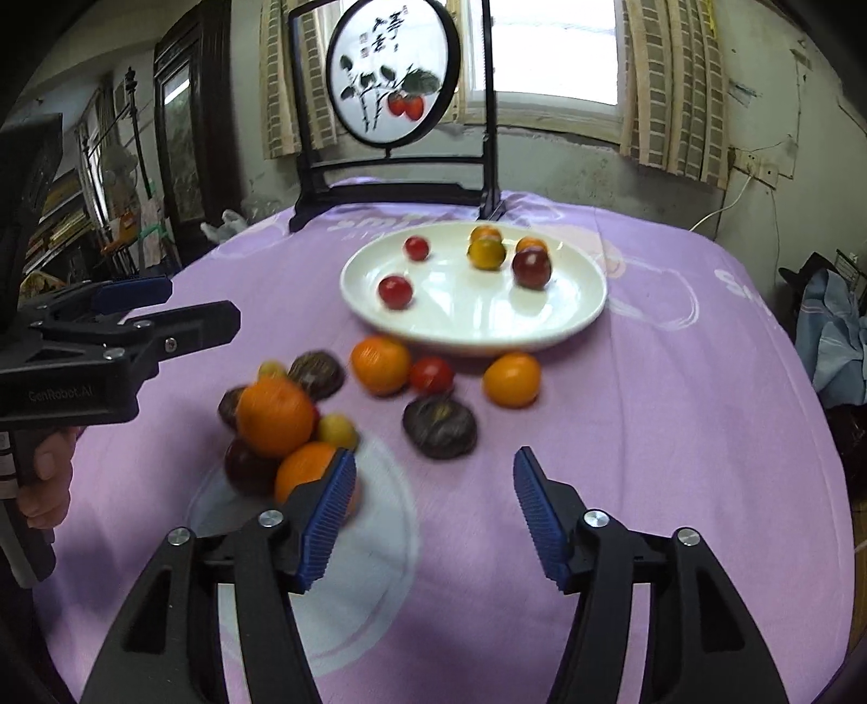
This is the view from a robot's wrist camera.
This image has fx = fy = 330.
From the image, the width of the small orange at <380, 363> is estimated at 1.7 inches.
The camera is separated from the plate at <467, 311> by 11.7 inches.
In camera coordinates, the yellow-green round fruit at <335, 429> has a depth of 7.5 inches.
